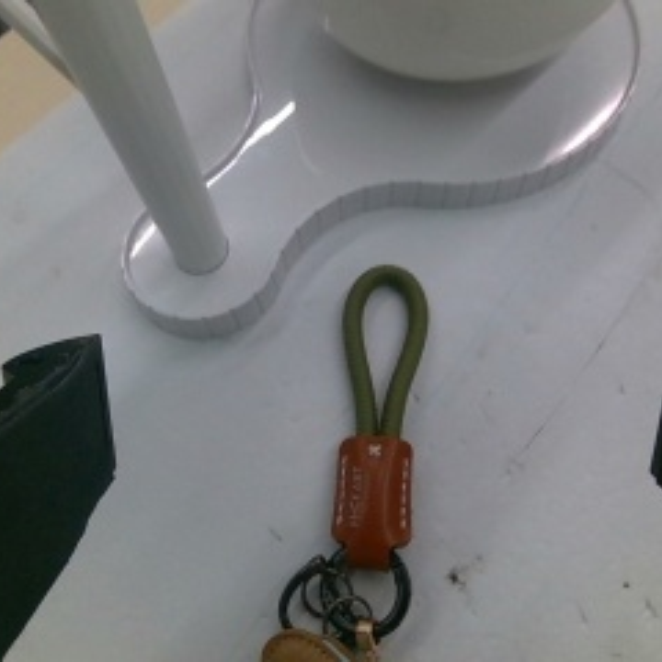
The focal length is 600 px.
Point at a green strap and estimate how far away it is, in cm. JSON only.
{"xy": [390, 277], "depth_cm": 22.0}
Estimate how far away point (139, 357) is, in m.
0.218
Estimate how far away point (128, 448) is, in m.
0.205
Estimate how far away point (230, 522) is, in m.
0.194
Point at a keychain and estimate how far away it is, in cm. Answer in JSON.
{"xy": [373, 473], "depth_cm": 18.6}
